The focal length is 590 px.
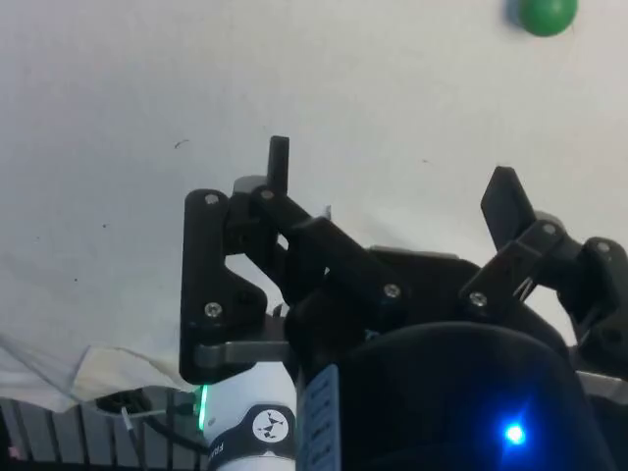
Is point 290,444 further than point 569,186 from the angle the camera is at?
Yes

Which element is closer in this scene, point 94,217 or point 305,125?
point 305,125

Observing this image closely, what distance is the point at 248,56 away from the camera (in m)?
0.49

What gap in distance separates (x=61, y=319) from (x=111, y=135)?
26.4cm

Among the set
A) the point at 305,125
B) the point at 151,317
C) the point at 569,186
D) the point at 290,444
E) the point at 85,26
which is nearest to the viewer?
the point at 85,26

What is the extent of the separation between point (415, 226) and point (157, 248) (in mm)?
269

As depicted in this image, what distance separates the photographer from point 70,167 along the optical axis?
557mm

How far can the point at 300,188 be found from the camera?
1.895 feet

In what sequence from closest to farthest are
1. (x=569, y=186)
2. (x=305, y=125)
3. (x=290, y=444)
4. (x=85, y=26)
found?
(x=85, y=26)
(x=305, y=125)
(x=569, y=186)
(x=290, y=444)

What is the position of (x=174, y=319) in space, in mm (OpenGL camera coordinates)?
(-165, -85, -696)

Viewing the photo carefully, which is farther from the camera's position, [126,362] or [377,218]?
[126,362]

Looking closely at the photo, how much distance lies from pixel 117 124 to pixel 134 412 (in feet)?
1.43

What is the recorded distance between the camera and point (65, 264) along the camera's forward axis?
25.06 inches

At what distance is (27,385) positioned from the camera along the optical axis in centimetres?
76.0

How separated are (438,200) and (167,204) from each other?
267mm

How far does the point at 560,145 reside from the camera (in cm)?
55.4

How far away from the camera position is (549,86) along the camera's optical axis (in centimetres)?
51.6

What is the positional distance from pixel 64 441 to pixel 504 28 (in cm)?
77.2

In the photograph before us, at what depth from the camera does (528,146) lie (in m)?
0.55

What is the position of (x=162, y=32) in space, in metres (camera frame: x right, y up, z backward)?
(-0.122, 0.169, -0.477)

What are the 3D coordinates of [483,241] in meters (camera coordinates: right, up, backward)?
(0.176, 0.004, -0.627)

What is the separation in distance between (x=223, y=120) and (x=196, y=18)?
89mm

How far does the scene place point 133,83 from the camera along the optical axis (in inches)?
19.87
